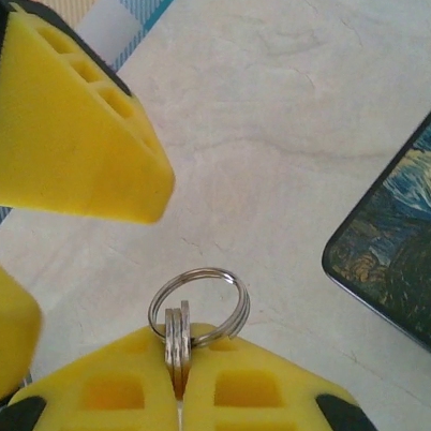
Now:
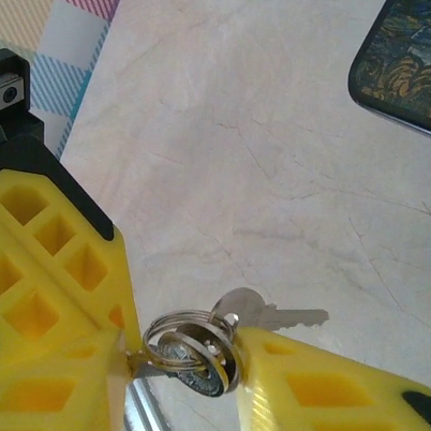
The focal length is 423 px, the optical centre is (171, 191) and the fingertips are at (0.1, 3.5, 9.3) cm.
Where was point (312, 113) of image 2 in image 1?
[268, 252]
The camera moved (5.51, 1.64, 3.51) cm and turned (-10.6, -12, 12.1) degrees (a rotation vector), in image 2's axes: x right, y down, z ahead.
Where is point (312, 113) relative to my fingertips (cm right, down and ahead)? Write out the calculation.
Match in image 1: (268, 252)
Lens distortion: small
Corrected for the turn = (268, 252) rotated by (10.6, 12, -12.1) degrees = (369, 142)
Shift in x = 369 - 312 = 57 px
Pixels from centre = 369 - 171 = 198 px
Depth = (focal length · move right - pixels from centre · move ahead) / shift = (423 · 5.51 - 198 · 3.51) / 57 = (2330.73 - 694.98) / 57 = 1635.75 / 57 = 28.7 cm
Right of the camera = (x - centre x) · depth / focal length = (312 - 171) · 28.7 / 423 = 9.6 cm
Down from the camera = (y - centre y) · depth / focal length = (113 - 191) · 28.7 / 423 = -5.3 cm
Offset = (right, down, depth) - fingertips = (9.6, -5.3, 28.7) - (0.1, 3.5, 9.3) = (9.5, -8.8, 19.4) cm
Would closing now pinch that exact spot? no
